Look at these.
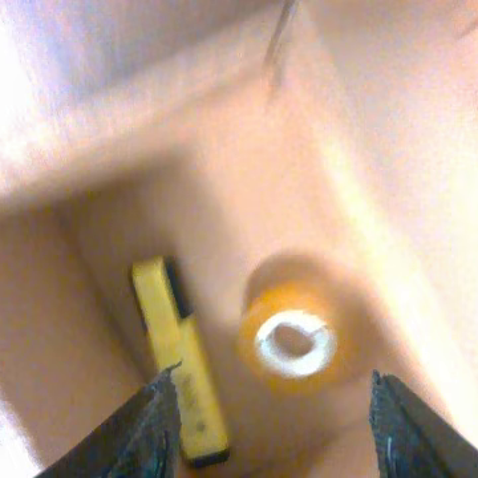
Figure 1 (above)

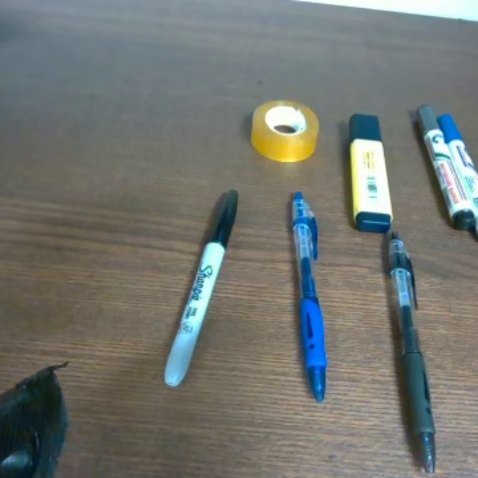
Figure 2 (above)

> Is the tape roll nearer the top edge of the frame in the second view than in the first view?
yes
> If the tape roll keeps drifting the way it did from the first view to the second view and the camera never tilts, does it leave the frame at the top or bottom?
top
